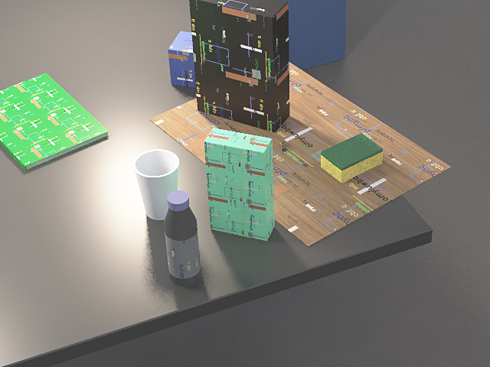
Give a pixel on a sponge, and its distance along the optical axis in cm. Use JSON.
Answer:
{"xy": [351, 157], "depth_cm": 175.7}

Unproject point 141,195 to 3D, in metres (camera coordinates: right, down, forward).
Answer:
(-0.160, 0.018, 1.692)

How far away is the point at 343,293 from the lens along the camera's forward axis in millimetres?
2541

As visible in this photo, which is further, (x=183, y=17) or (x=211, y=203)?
(x=183, y=17)

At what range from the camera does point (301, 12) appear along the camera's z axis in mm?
3155

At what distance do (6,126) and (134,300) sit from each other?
0.494 metres

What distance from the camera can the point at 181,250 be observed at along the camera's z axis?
154.5cm

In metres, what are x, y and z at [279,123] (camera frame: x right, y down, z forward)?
(0.059, -0.103, 1.877)

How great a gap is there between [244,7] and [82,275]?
502 millimetres

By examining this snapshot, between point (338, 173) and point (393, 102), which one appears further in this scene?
point (393, 102)

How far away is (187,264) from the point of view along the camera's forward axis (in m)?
1.563

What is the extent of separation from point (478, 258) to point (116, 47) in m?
1.047

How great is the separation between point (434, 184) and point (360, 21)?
84.6cm

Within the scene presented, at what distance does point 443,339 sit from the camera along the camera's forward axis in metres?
2.419

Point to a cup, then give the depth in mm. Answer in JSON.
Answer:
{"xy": [156, 180], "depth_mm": 1644}

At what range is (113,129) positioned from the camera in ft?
6.227

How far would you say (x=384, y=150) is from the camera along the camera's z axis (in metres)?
1.822

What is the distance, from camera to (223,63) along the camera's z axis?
1.837 m

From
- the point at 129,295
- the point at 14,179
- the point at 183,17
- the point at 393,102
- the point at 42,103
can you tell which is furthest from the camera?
the point at 393,102
